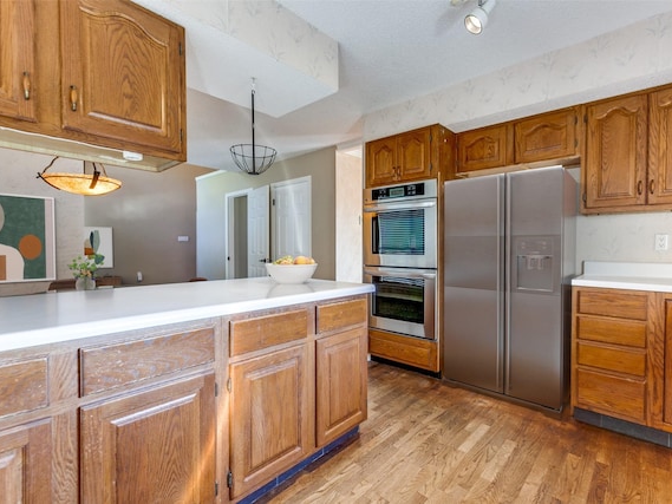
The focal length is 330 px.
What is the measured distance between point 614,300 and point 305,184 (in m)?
3.94

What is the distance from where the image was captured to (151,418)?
1.17 metres

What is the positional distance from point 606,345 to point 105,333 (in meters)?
2.62

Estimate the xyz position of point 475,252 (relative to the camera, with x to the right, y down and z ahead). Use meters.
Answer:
(1.13, 0.00, 2.61)

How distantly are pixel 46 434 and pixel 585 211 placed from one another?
10.1 ft

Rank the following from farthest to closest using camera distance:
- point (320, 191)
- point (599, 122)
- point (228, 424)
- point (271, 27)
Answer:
point (320, 191) → point (599, 122) → point (271, 27) → point (228, 424)

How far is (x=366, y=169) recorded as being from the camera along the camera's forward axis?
11.2ft

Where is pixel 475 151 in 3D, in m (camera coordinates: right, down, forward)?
(1.26, -0.91, 2.93)

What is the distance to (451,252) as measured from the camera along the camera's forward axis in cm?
277

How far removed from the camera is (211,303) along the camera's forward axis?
1.34 metres

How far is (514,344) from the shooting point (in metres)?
2.39

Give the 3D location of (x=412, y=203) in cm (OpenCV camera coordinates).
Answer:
(71, -44, 300)

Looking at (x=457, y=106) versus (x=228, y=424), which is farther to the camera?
(x=457, y=106)

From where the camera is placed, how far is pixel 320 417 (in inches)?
68.4

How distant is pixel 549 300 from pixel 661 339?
1.95ft

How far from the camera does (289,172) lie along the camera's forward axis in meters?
5.27

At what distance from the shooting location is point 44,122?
136cm

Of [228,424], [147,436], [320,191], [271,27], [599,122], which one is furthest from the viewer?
[320,191]

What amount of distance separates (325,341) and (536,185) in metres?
1.83

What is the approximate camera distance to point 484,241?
2555 mm

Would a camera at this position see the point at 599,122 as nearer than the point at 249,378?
No

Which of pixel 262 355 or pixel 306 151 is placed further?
pixel 306 151

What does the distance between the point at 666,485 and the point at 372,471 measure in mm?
1432
